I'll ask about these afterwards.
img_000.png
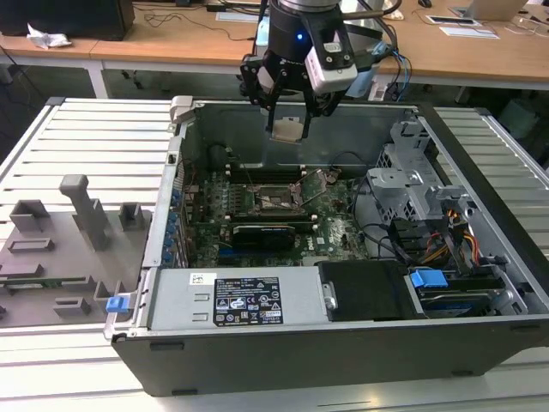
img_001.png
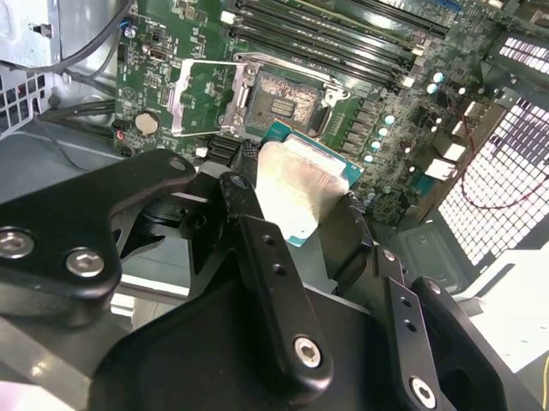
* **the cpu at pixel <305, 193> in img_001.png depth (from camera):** 5.9 in
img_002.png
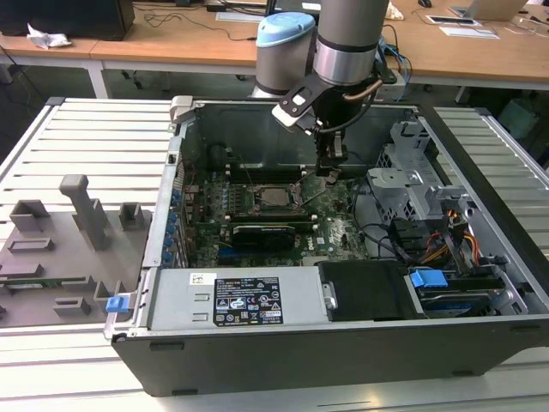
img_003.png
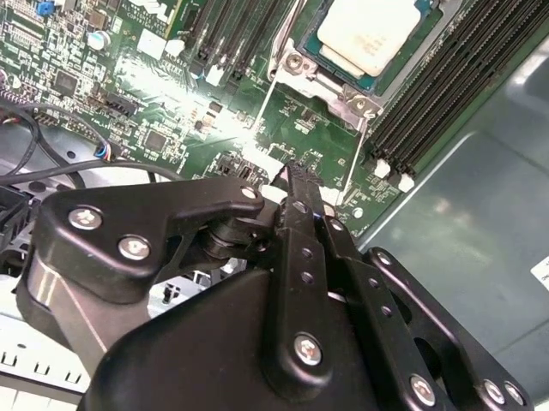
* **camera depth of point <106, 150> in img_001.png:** 12.8 in
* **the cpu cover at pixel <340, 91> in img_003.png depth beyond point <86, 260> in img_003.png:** 5.2 in
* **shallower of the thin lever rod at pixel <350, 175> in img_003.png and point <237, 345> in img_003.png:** Point <237, 345> in img_003.png
